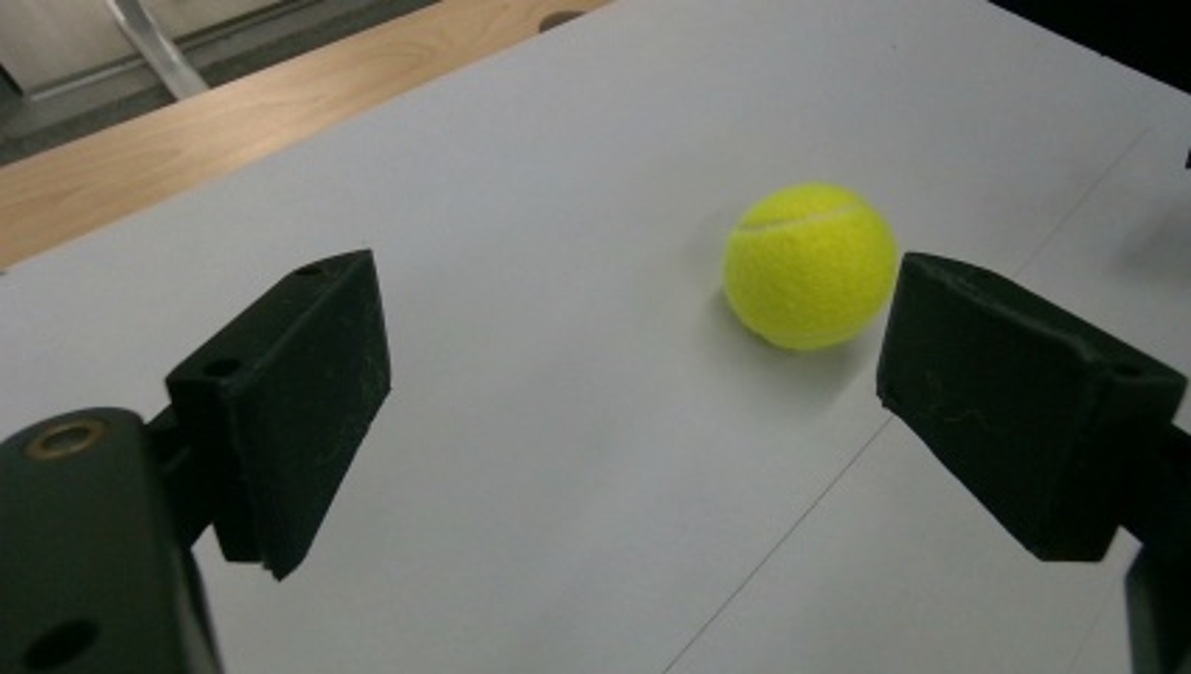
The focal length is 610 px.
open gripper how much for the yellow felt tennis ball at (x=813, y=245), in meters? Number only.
0.064

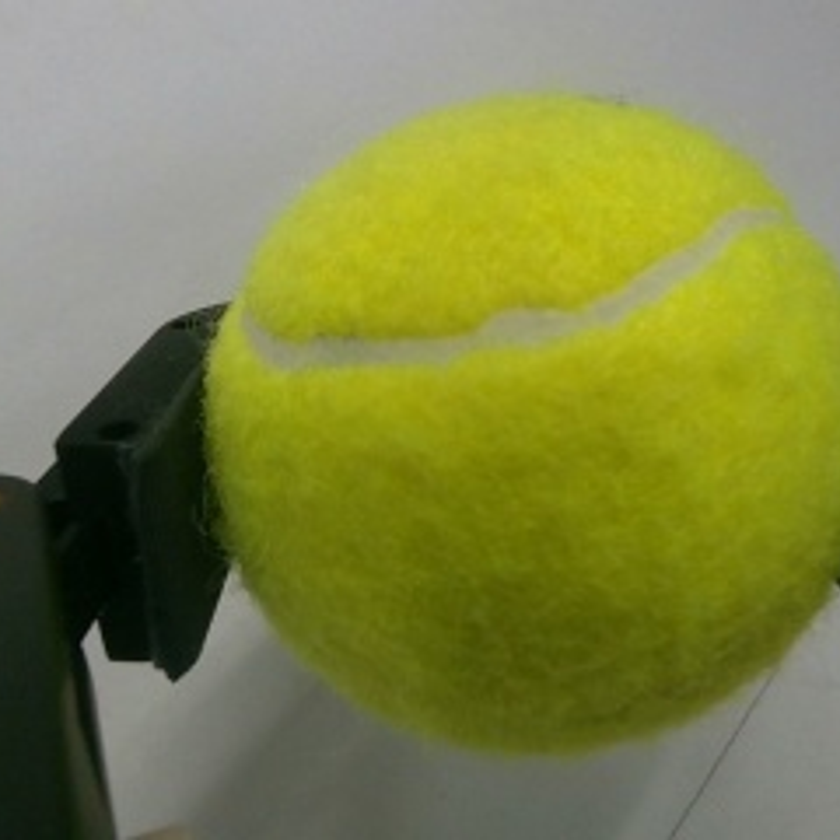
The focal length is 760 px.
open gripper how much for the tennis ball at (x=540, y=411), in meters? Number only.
0.066

